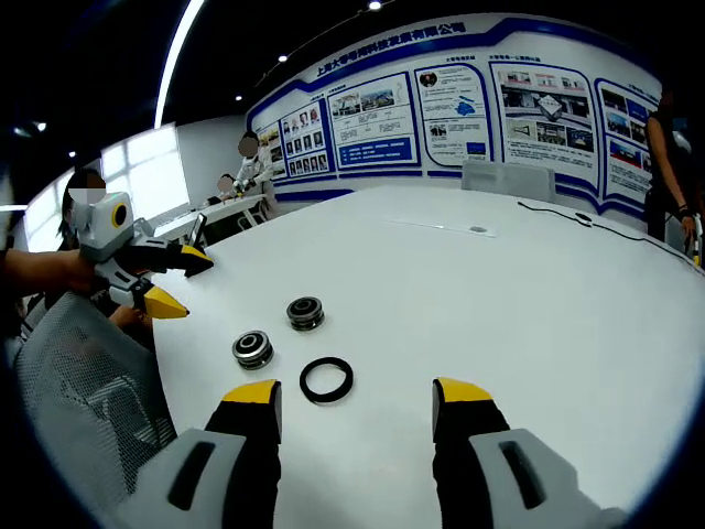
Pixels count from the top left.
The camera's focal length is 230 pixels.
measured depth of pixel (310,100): 250.4 centimetres
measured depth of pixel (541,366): 14.9 centimetres
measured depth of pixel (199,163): 321.0 centimetres
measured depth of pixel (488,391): 14.6 centimetres
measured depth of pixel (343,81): 207.9 centimetres
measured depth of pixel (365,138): 236.1 centimetres
